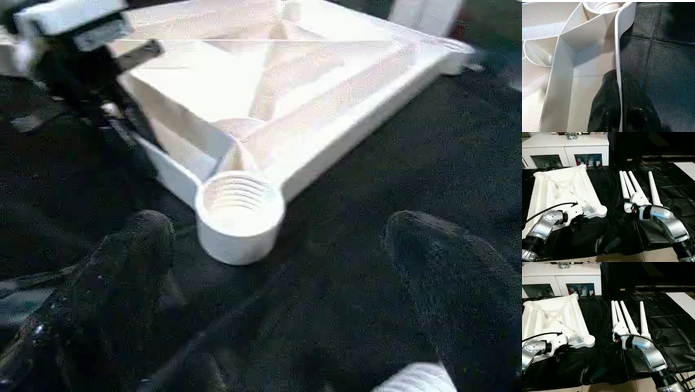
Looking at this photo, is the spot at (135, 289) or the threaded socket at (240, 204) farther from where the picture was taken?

the threaded socket at (240, 204)

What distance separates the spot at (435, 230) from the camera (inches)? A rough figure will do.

3 inches

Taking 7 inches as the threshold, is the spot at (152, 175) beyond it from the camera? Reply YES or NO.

YES

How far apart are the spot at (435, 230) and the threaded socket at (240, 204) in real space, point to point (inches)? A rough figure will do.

6 inches

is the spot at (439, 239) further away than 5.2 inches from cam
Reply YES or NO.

NO

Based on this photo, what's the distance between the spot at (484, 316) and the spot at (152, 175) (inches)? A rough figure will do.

9 inches

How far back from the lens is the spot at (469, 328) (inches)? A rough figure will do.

3 inches

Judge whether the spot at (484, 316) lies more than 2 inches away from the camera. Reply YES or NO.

YES

